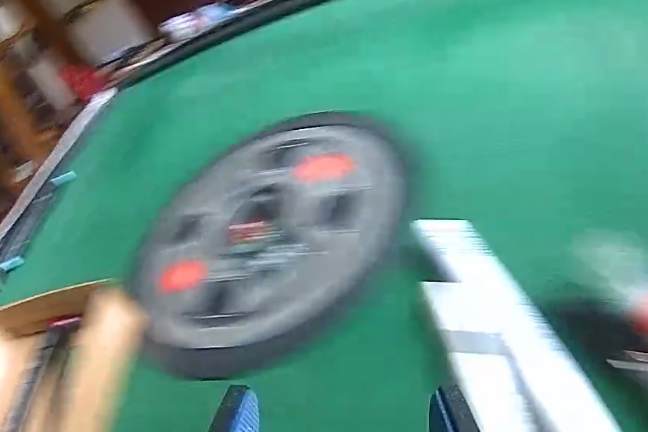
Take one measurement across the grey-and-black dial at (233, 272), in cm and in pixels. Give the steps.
Real span ≈ 20.6 cm
Opposite edges: (148, 343), (391, 141)
Apparent span = √((391 - 148)² + (343 - 141)²) = 316 px
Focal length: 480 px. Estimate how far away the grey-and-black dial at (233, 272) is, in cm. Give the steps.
Distance = focal length × real span / apparent span = 480 × 20.6 / 316 = 31.3 cm
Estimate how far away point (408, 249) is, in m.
0.249
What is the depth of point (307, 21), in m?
0.527
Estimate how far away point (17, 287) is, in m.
0.437
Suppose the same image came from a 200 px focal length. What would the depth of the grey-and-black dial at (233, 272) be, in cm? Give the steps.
Distance = focal length × real span / apparent span = 200 × 20.6 / 316 = 13.0 cm
